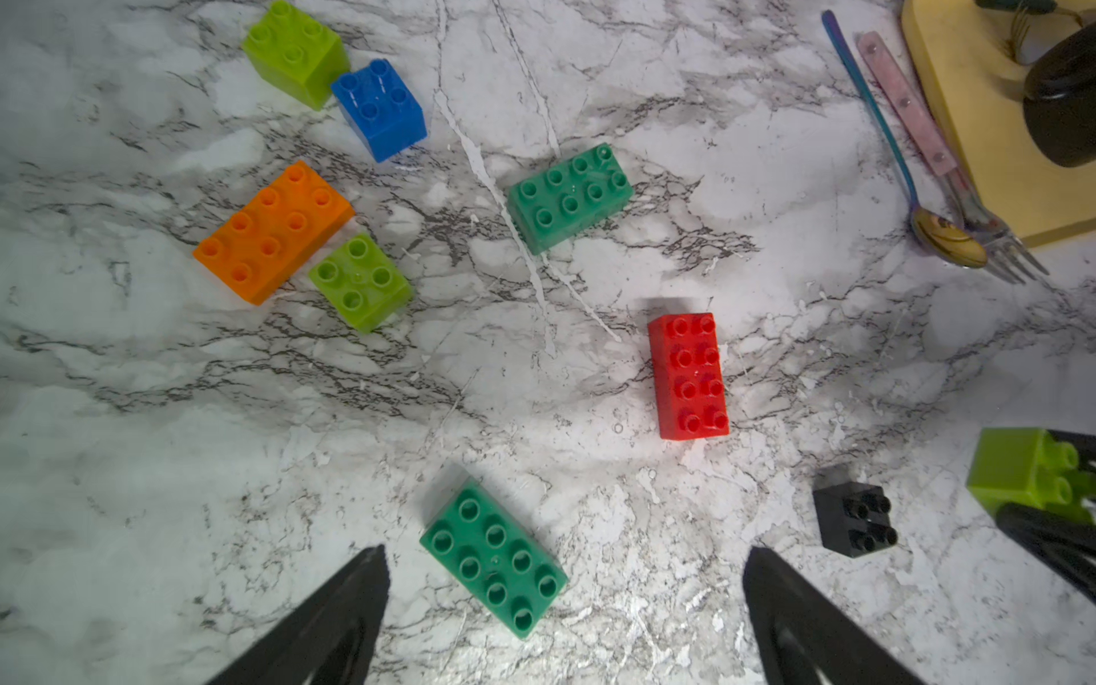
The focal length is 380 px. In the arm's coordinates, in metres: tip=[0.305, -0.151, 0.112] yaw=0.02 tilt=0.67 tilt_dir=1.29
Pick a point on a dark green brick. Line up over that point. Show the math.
Dark green brick: pixel (493, 557)
Going straight down, the gripper lands at: (513, 491)
Gap right in the picture: about -0.010 m
Gap up in the picture: about -0.023 m
Picture right, in the arm's axes = (cos(yaw), sin(yaw)) = (cos(0.02), sin(0.02)) = (1.000, 0.020)
Picture up, in the arm's axes = (-sin(yaw), cos(yaw)) = (-0.020, 1.000)
Move = gap right * picture right + gap up * picture up = -0.010 * (1.000, 0.020) + (-0.023) * (-0.020, 1.000) = (-0.010, -0.023) m
Target = tip + move = (0.305, -0.151) + (-0.010, -0.023) = (0.295, -0.174) m
Length of the move = sqrt((-0.010)^2 + (-0.023)^2) = 0.025 m
Lined up before the move (within 0.02 m)? 0.025 >= 0.02, so no
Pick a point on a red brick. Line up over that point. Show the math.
Red brick: pixel (687, 377)
Going straight down, the gripper lands at: (513, 491)
Gap right in the picture: about 0.088 m
Gap up in the picture: about 0.054 m
Picture right, in the arm's axes = (cos(yaw), sin(yaw)) = (cos(0.02), sin(0.02)) = (1.000, 0.020)
Picture up, in the arm's axes = (-sin(yaw), cos(yaw)) = (-0.020, 1.000)
Move = gap right * picture right + gap up * picture up = 0.088 * (1.000, 0.020) + 0.054 * (-0.020, 1.000) = (0.087, 0.056) m
Target = tip + move = (0.305, -0.151) + (0.087, 0.056) = (0.392, -0.095) m
Length of the move = sqrt(0.087^2 + 0.056^2) = 0.103 m
Lined up before the move (within 0.02 m)? 0.103 >= 0.02, so no
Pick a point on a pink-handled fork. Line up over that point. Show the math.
Pink-handled fork: pixel (926, 124)
Going straight down, the gripper lands at: (513, 491)
Gap right in the picture: about 0.296 m
Gap up in the picture: about 0.232 m
Picture right, in the arm's axes = (cos(yaw), sin(yaw)) = (cos(0.02), sin(0.02)) = (1.000, 0.020)
Picture up, in the arm's axes = (-sin(yaw), cos(yaw)) = (-0.020, 1.000)
Move = gap right * picture right + gap up * picture up = 0.296 * (1.000, 0.020) + 0.232 * (-0.020, 1.000) = (0.291, 0.238) m
Target = tip + move = (0.305, -0.151) + (0.291, 0.238) = (0.596, 0.087) m
Length of the move = sqrt(0.291^2 + 0.238^2) = 0.376 m
Lined up before the move (within 0.02 m)? 0.376 >= 0.02, so no
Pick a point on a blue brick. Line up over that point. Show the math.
Blue brick: pixel (380, 109)
Going straight down, the gripper lands at: (513, 491)
Gap right in the picture: about -0.070 m
Gap up in the picture: about 0.172 m
Picture right, in the arm's axes = (cos(yaw), sin(yaw)) = (cos(0.02), sin(0.02)) = (1.000, 0.020)
Picture up, in the arm's axes = (-sin(yaw), cos(yaw)) = (-0.020, 1.000)
Move = gap right * picture right + gap up * picture up = -0.070 * (1.000, 0.020) + 0.172 * (-0.020, 1.000) = (-0.073, 0.171) m
Target = tip + move = (0.305, -0.151) + (-0.073, 0.171) = (0.232, 0.020) m
Length of the move = sqrt((-0.073)^2 + 0.171^2) = 0.186 m
Lined up before the move (within 0.02 m)? 0.186 >= 0.02, so no
